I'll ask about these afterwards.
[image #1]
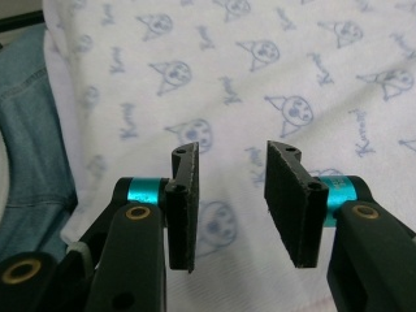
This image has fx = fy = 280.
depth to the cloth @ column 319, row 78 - 17.3 cm.
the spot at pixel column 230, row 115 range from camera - 16.3 cm.
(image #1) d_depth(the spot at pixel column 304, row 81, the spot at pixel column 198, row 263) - 4.8 cm.
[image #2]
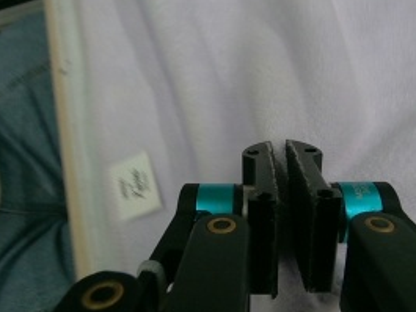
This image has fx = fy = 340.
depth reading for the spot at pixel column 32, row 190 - 32.3 cm.
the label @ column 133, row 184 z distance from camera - 16.3 cm.
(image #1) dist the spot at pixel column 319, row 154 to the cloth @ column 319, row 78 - 5.4 cm.
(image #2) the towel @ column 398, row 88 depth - 15.9 cm.
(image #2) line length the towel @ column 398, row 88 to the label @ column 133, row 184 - 13.6 cm.
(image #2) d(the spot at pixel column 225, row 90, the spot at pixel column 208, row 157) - 4.0 cm.
